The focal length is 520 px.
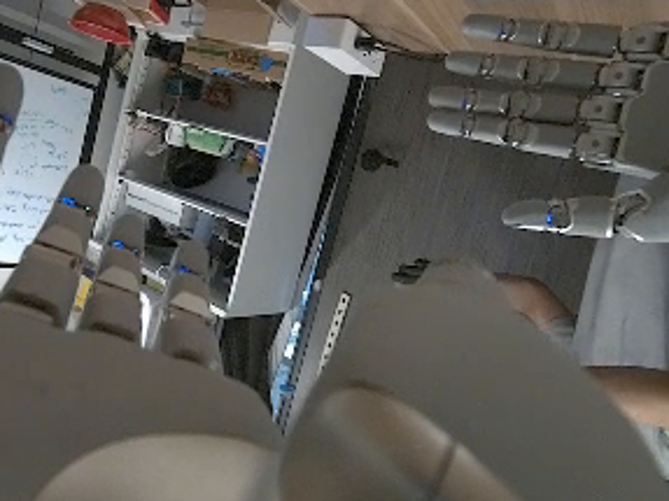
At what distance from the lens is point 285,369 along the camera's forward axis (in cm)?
219.0

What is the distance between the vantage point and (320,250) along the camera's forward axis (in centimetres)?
212.1

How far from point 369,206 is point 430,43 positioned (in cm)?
128.7

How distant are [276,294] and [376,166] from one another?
0.60 meters

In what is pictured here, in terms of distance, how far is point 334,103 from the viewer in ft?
6.85

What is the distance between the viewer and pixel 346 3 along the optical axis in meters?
0.71

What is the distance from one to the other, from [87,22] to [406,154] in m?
1.28

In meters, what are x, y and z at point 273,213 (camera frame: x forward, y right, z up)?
(1.919, -0.235, 0.128)

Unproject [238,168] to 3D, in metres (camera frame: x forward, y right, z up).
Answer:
(2.237, -0.428, 0.332)

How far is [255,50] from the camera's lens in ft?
6.18

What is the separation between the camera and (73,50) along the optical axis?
6.131ft

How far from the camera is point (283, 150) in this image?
1867 mm

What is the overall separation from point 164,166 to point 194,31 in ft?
2.31

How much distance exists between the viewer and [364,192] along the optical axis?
2.10 metres

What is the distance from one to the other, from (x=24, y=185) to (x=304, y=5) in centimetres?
157.3

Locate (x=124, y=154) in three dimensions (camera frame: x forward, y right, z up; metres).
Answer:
(2.180, -0.951, 0.399)

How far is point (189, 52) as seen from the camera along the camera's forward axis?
1935 mm

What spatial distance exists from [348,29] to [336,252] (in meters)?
1.39
